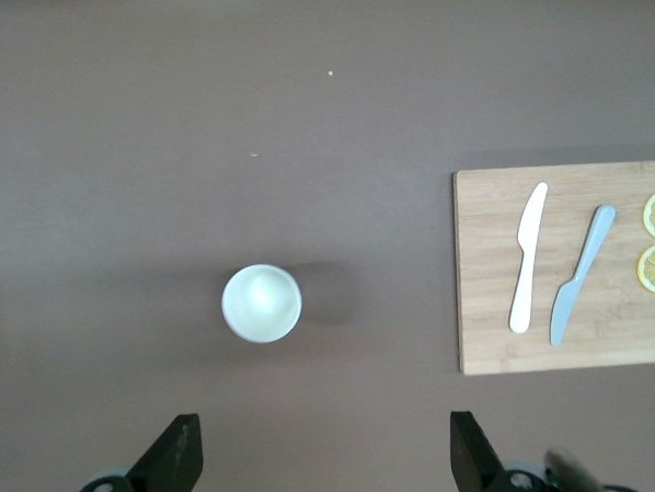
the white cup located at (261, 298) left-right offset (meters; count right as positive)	-0.080
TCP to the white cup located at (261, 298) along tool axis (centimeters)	27.3
